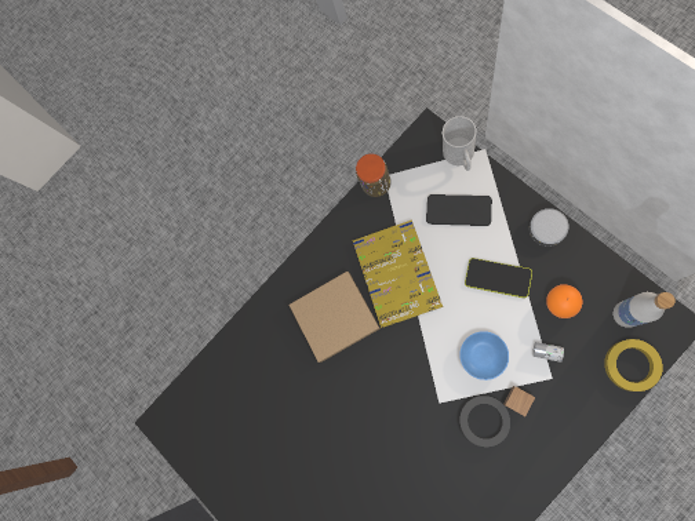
Prompt: Length of the straight line joining the mug at (x=459, y=135) and the phone at (x=498, y=277)? Reply in plain English.
Response: My estimate is 37 cm.

Prompt: From the camera's point of view, which is nearer: pixel (x=334, y=186) or the mug at (x=459, y=135)? Reply in plain English.
Response: It looks like the mug at (x=459, y=135) is nearer.

Prompt: How far does the camera sit from the phone at (x=498, y=277)? Reply in plain English.
Response: Close to 127 cm.

Prompt: So how far away from us is pixel (x=122, y=410) in this picture? Reply in plain English.
Response: Its depth is about 214 cm.

Prompt: Camera-to-box at (x=334, y=317) range? Reply in plain English.
Response: Somewhere near 131 cm.

Prompt: Depth to pixel (x=542, y=210), please. Reply in plain English.
Response: Approximately 126 cm.

